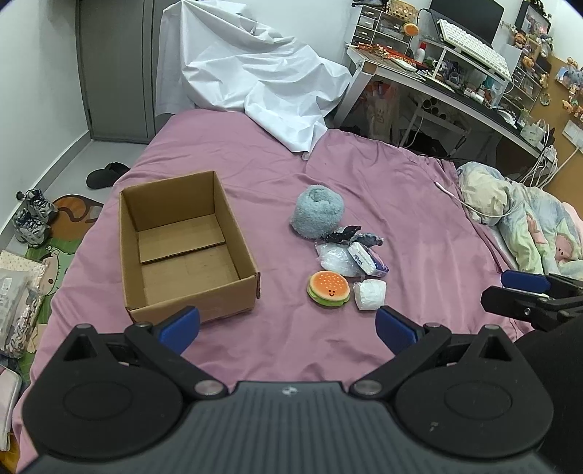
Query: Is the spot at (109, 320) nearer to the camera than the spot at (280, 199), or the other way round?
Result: spot at (109, 320)
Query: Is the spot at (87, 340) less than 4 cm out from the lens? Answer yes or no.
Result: no
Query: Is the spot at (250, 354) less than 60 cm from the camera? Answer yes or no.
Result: yes
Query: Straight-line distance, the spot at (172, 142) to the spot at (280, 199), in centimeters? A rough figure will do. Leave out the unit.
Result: 31
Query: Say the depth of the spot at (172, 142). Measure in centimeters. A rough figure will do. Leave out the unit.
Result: 58
